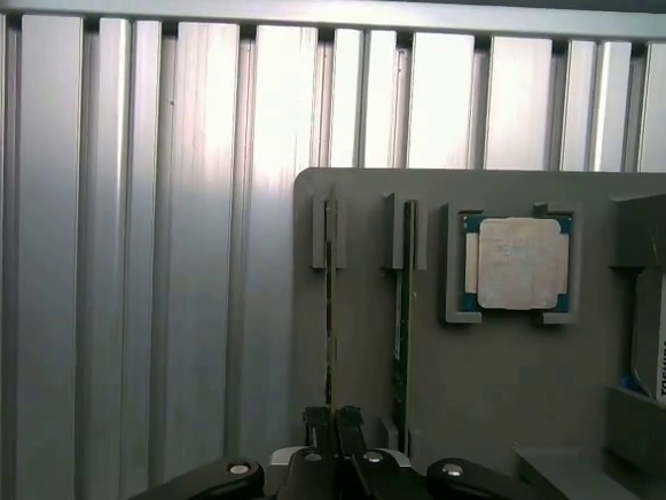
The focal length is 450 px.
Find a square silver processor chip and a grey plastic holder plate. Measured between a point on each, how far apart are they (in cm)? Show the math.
Square silver processor chip: pixel (522, 251), depth ≈ 21.0 cm
Grey plastic holder plate: pixel (501, 383), depth ≈ 22.7 cm
Difference in the image plane ≈ 6.6 cm
Depth difference = 22.7 − 21.0 = 1.7 cm
Straight-line distance = √(difference in the image plane² + depth difference²) = √(6.6² + 1.7²) = 6.8 cm
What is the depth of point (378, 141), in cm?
22.9
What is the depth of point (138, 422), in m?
0.24
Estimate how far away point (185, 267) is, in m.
0.23
